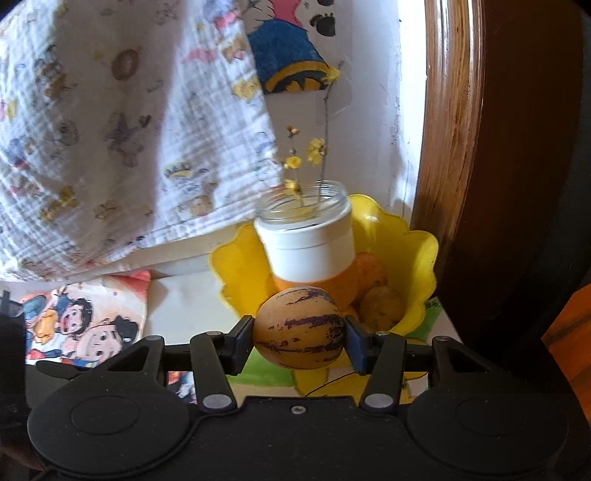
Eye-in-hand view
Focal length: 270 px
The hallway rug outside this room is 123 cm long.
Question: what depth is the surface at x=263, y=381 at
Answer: Maybe 26.9 cm.

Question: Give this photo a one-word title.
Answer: Grasp

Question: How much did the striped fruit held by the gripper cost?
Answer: The photo can't show what the fruit cost.

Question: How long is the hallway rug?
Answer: The hallway rug is 123 cm long.

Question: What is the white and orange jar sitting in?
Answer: The jar is sitting in the yellow bowl with a wavy rim.

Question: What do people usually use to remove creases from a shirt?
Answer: A clothes iron

